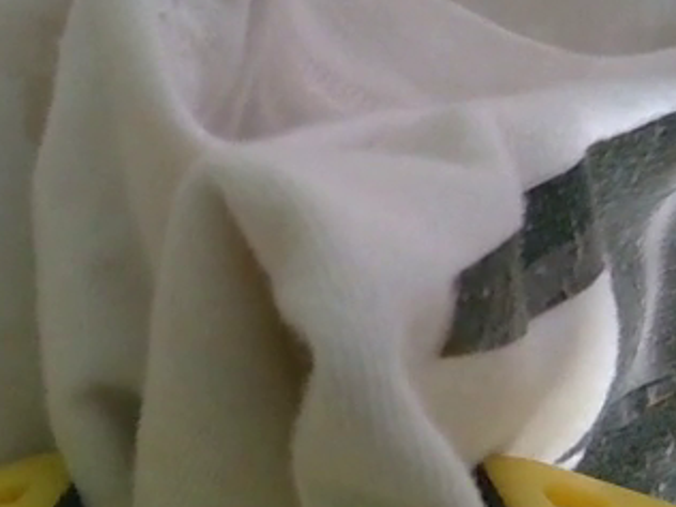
Prompt: Estimate the distance between the camera and the surface at 60,112.
Response: 3.2 inches.

Prompt: Estimate the distance between the camera and the white t-shirt @ 255,311.
Response: 2.8 inches.

Prompt: Estimate the distance between the camera and the surface at 345,97.
Response: 4.2 inches.

Prompt: Estimate the distance between the camera and the surface at 50,456.
Response: 3.5 inches.

Prompt: Estimate the distance between the camera and the surface at 403,7.
Response: 4.6 inches.

Prompt: Estimate the distance between the camera and the surface at 632,48.
Response: 6.6 inches.

Prompt: I want to know how far the surface at 381,268 is from the camera.
Response: 2.7 inches.

